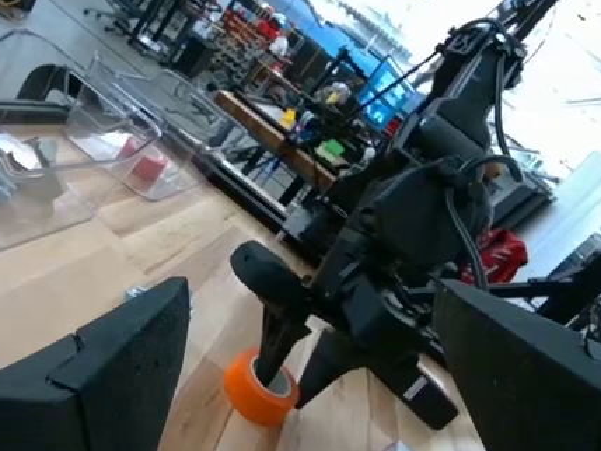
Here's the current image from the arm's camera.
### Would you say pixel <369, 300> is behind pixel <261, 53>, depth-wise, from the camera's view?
no

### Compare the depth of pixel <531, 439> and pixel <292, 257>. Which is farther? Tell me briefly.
Pixel <292, 257>, it's more distant.

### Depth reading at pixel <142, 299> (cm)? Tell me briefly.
8.9 cm.

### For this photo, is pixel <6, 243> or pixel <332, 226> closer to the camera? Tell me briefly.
Pixel <6, 243>, I think.

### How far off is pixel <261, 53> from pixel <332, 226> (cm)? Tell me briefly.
Somewhere around 378.4 cm.

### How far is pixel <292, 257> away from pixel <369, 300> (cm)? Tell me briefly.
Close to 46.0 cm.

